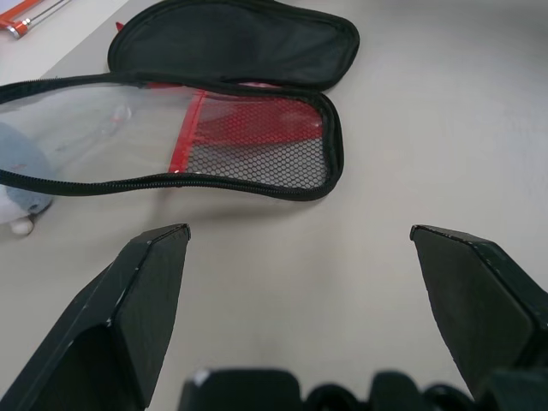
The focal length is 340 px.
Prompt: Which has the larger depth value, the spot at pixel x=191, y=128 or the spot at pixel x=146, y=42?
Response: The spot at pixel x=146, y=42

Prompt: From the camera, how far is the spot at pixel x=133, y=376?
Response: 6.2 cm

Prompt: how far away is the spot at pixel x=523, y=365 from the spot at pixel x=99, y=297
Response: 7.8 cm

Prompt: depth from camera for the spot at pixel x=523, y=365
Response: 6.0 cm

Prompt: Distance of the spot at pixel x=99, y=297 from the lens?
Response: 6.1 cm

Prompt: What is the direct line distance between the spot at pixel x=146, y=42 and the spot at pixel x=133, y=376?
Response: 38.1 cm

